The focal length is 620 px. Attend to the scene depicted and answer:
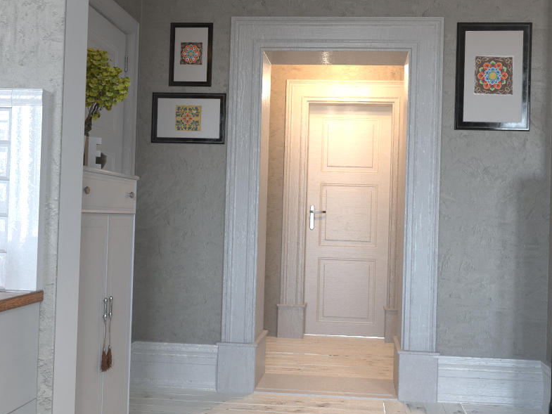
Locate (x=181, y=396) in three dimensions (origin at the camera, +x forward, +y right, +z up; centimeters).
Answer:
(384, -58, -116)

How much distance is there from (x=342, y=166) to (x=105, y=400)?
3727mm

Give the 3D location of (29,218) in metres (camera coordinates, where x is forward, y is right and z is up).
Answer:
(2.07, -0.80, -0.04)

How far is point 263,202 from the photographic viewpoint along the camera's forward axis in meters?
4.22

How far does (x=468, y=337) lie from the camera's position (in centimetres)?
383

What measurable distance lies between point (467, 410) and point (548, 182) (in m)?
1.48

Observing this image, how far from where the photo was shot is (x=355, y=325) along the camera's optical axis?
5873mm

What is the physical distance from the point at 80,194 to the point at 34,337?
52cm

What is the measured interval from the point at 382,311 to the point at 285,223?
124cm

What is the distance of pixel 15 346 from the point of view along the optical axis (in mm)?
1958

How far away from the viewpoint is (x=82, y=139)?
7.44ft

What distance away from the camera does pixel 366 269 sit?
587cm

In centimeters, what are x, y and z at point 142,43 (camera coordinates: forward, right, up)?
(413, -87, 108)

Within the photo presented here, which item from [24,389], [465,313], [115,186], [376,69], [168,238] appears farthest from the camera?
[376,69]

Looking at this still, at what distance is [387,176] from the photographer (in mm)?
5863

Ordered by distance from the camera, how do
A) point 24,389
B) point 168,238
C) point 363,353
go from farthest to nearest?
point 363,353 → point 168,238 → point 24,389

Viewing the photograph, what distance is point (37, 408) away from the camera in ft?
6.88

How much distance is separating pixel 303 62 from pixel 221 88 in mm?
643

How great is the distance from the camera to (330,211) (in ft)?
19.4

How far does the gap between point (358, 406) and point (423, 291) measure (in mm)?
807

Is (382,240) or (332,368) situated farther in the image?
(382,240)

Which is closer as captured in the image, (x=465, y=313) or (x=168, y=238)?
(x=465, y=313)

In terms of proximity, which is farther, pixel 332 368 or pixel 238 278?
pixel 332 368
